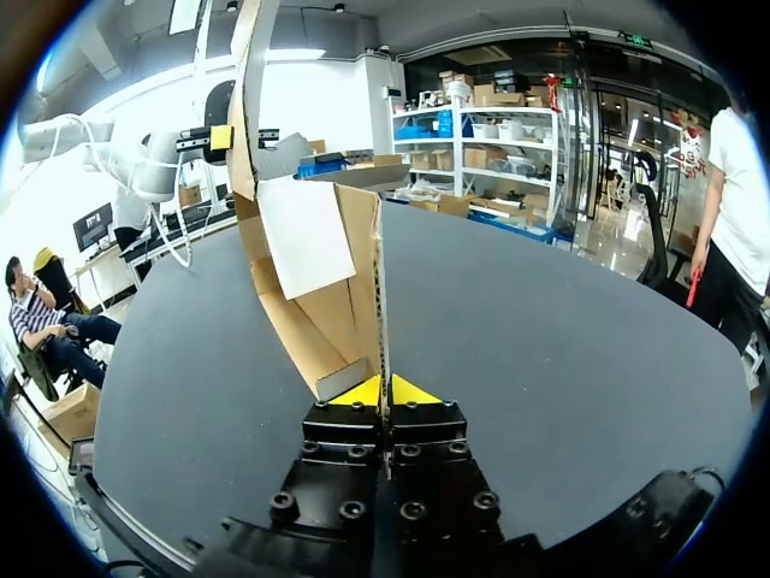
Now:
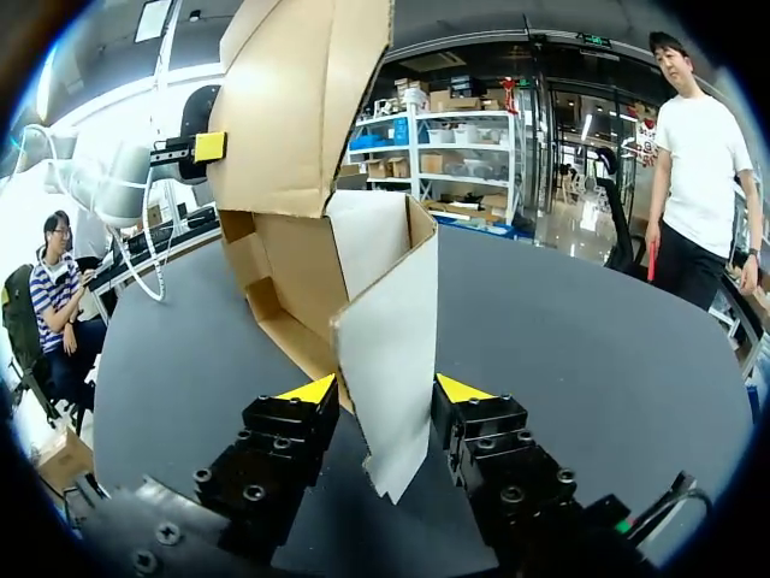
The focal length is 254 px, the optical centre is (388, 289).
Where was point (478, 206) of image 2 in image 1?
[519, 204]
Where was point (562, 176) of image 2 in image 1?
[607, 181]
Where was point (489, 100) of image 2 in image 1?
[532, 97]
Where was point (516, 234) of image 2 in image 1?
[556, 236]
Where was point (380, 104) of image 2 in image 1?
[425, 95]
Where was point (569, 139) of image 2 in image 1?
[616, 143]
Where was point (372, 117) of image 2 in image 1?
[417, 108]
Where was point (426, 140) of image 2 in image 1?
[470, 134]
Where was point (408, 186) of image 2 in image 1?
[451, 179]
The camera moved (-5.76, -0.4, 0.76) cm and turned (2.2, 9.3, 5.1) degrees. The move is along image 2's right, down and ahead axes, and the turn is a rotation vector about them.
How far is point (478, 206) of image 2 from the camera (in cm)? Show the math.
Same point in image 1: (519, 204)
Lens distortion: too large to triangulate
Depth: about 249.0 cm
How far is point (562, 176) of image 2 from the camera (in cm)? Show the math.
Same point in image 1: (607, 181)
Lens distortion: too large to triangulate
Depth: about 407.2 cm
